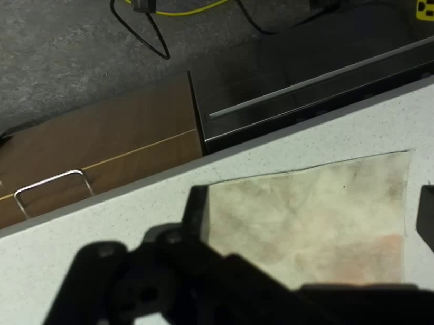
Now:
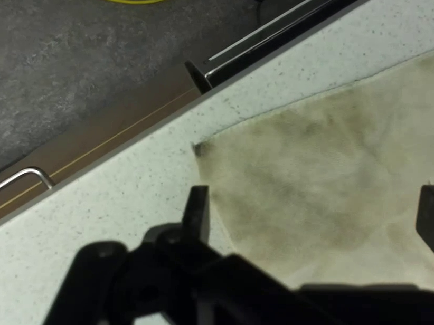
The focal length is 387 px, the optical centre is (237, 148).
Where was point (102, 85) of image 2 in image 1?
[114, 75]
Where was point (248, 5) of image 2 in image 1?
[253, 34]
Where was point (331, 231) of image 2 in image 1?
[261, 252]
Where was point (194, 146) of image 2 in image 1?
[190, 191]
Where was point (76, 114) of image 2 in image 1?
[87, 94]
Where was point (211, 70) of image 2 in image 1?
[209, 138]
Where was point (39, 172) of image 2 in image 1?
[81, 172]
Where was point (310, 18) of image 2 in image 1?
[276, 121]
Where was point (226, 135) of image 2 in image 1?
[210, 188]
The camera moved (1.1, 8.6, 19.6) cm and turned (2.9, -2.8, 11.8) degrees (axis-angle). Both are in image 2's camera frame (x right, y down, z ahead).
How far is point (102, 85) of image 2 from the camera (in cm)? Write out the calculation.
Same point in image 1: (114, 75)
Lens distortion: small
Without the rotation = (114, 75) rotated by (-2.9, 2.8, -11.8) degrees = (125, 120)
Shift in y = 120 - 85 = 35 px
Pixels from centre = 120 - 148 = -28 px
Depth = (focal length * move down - pixels from centre * move ahead) / shift = (387 * 8.6 - (-28) * 19.6) / 35 = (3328.2 - (-548.8)) / 35 = 3877 / 35 = 110.8 cm
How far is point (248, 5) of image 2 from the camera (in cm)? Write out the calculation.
Same point in image 1: (253, 34)
Lens distortion: small
Without the rotation = (253, 34) rotated by (-2.9, 2.8, -11.8) degrees = (250, 52)
Shift in y = 52 - 5 = 47 px
Pixels from centre = 52 - 148 = -96 px
Depth = (focal length * move down - pixels from centre * move ahead) / shift = (387 * 8.6 - (-96) * 19.6) / 47 = (3328.2 - (-1881.6)) / 47 = 5209.8 / 47 = 110.8 cm
